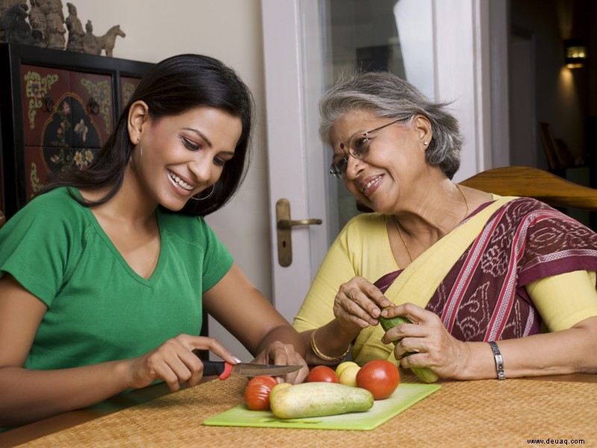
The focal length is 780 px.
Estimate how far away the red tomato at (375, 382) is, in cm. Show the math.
Edge pixels: (355, 380), (400, 380)
Real span ≈ 7.5 cm
Span in pixels = 400 - 355 = 45 px
Distance = focal length × real span / span in pixels = 780 × 7.5 / 45 = 130.0 cm
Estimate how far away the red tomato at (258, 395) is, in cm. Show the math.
Edge pixels: (260, 375), (260, 410)
Real span ≈ 5.9 cm
Span in pixels = 410 - 375 = 35 px
Distance = focal length × real span / span in pixels = 780 × 5.9 / 35 = 131.5 cm
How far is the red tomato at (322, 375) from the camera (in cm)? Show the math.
Edge pixels: (306, 378), (339, 379)
Real span ≈ 5.9 cm
Span in pixels = √((339 - 306)² + (379 - 378)²) = 33 px
Distance = focal length × real span / span in pixels = 780 × 5.9 / 33 = 139.5 cm
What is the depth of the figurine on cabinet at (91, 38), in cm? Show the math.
Edge pixels: (89, 20), (89, 54)
Real span ≈ 13.6 cm
Span in pixels = 54 - 20 = 34 px
Distance = focal length × real span / span in pixels = 780 × 13.6 / 34 = 312.0 cm
